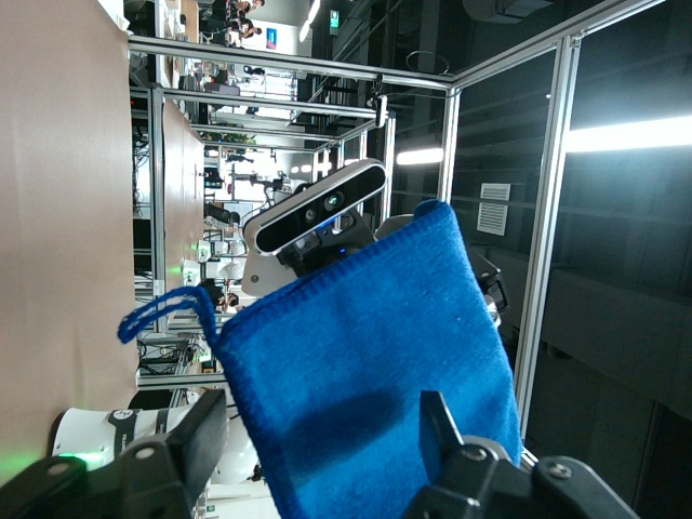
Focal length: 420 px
The towel at pixel <330, 359> lies roughly 3 centimetres from the fingertips.
